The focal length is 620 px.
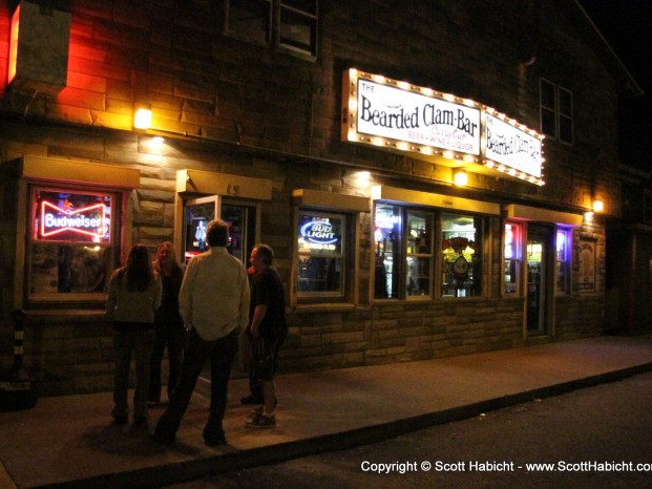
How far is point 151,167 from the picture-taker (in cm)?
796

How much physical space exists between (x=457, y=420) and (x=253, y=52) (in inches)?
227

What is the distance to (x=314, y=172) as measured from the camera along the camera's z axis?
970cm

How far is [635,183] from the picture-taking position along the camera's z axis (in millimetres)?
19669

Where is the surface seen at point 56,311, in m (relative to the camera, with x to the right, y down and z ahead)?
(-3.19, 0.79, 7.23)

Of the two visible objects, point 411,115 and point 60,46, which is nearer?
point 60,46

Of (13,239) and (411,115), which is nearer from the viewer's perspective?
(13,239)

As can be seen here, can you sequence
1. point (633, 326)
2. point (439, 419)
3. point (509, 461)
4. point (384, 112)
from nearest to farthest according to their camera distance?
point (509, 461) < point (439, 419) < point (384, 112) < point (633, 326)

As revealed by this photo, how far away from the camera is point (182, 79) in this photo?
8174 mm

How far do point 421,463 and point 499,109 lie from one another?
9366 mm

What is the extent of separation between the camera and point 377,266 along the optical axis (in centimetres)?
1078

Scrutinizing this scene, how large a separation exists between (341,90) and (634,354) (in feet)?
27.7

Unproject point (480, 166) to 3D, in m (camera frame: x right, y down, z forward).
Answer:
(2.93, -1.49, 11.81)

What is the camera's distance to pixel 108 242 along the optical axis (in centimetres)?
773

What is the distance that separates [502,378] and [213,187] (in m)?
5.32

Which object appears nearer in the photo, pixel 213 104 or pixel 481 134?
pixel 213 104

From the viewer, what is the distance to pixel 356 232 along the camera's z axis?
10.1 m

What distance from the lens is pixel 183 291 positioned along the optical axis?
5.68 m

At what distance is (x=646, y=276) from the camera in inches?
716

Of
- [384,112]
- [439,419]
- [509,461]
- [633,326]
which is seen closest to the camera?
[509,461]

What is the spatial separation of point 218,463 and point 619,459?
390 cm

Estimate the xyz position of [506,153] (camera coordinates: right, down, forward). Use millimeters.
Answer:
(3630, -1827, 12516)

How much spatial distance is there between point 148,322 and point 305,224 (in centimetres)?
395
